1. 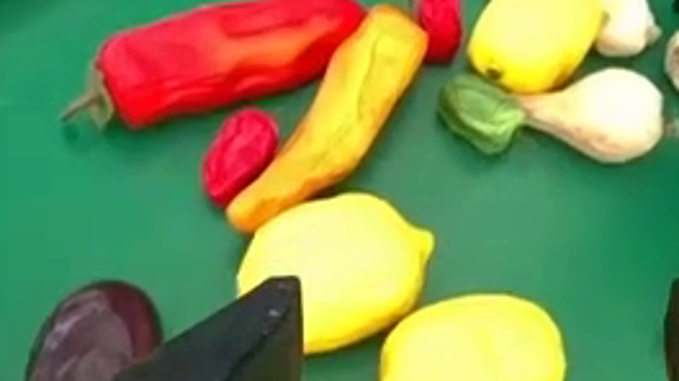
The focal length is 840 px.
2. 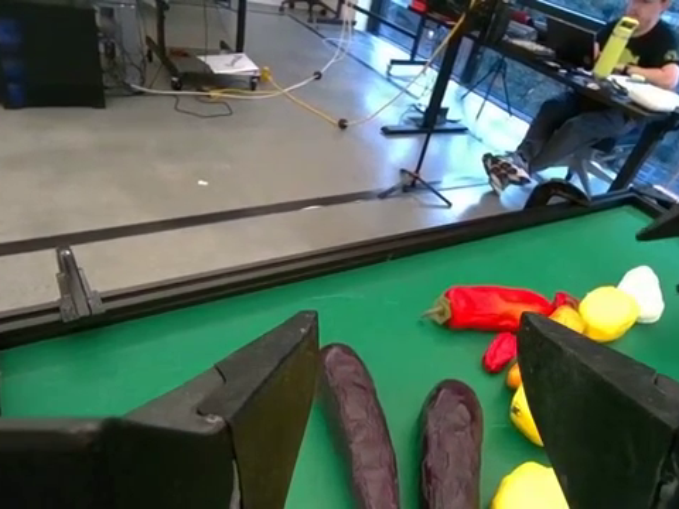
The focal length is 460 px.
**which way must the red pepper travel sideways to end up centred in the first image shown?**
right

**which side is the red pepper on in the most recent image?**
right

